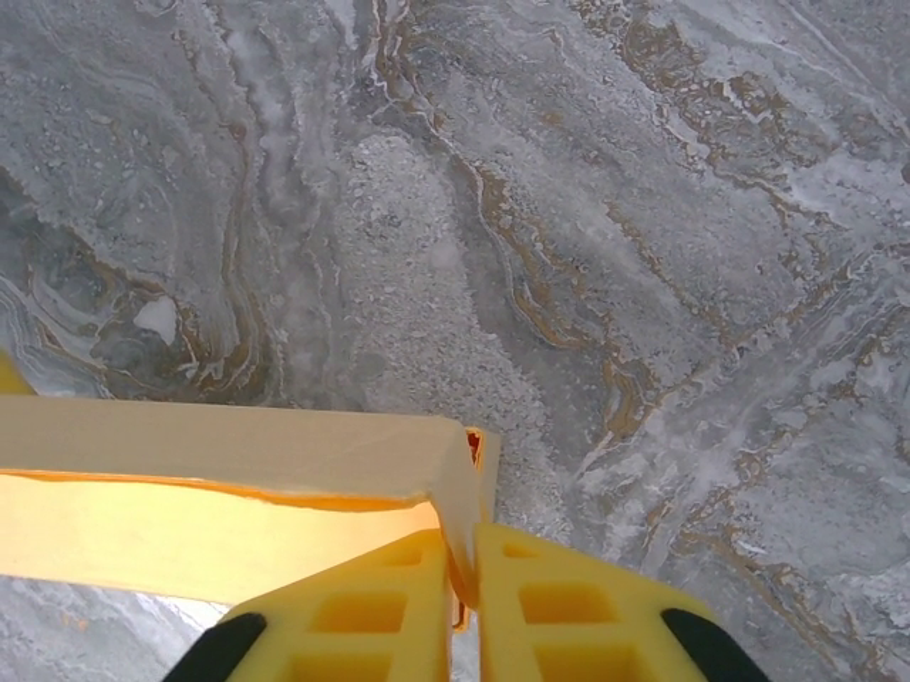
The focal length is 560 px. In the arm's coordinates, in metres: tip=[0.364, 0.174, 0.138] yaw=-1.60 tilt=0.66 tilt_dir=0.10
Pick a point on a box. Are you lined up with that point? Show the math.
Box: at (213, 483)
Where the gripper would land if lowered vertically: (493, 500)
Offset right in the image ~ -0.036 m
Offset up in the image ~ 0.012 m
Image right, in the arm's axes = (cos(yaw), sin(yaw)) = (cos(-1.60), sin(-1.60)) = (-0.029, -1.000)
Image up, in the arm's axes = (-sin(yaw), cos(yaw)) = (1.000, -0.029)
Move = offset right * image right + offset up * image up = -0.036 * (-0.029, -1.000) + 0.012 * (1.000, -0.029) = (0.013, 0.036) m
New position = tip + move = (0.364, 0.174) + (0.013, 0.036) = (0.377, 0.210) m
Distance to move = sqrt(0.013**2 + 0.036**2) = 0.038 m
Lined up (within 0.02 m)? 0.038 >= 0.02, so no
